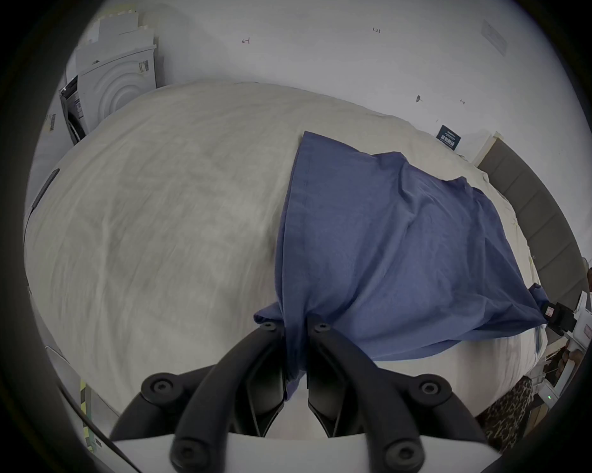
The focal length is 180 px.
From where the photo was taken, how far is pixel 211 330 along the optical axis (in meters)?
0.125

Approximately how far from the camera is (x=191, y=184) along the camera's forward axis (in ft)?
0.678

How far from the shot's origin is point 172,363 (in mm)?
101

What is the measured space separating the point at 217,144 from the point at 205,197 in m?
0.131

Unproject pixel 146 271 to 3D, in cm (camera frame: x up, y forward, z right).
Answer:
(-3.5, 13.7, -15.0)

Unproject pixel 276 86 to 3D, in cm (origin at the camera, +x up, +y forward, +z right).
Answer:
(73.6, 67.6, -9.6)

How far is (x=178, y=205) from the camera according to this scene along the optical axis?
0.186m

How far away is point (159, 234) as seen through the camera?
0.531 ft

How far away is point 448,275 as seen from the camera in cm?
18.0

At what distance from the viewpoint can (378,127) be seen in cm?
48.8

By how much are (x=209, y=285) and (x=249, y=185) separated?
0.132 meters

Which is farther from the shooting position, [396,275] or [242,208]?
[242,208]

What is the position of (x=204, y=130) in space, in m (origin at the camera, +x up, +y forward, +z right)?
(0.212, 0.290, -0.183)

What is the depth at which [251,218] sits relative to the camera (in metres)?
0.192

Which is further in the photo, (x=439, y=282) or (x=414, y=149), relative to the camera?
(x=414, y=149)

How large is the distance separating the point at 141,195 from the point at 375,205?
1.048 ft

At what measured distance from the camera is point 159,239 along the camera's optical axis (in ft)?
0.520

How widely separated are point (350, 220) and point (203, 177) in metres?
0.198

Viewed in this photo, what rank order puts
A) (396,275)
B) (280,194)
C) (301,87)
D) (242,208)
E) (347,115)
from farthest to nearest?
(301,87) → (347,115) → (280,194) → (242,208) → (396,275)

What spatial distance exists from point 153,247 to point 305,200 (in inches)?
7.05

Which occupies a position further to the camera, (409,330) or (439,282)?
(439,282)

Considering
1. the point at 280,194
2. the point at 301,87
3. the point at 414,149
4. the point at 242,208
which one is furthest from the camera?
the point at 301,87

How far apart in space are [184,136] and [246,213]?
24.8 cm
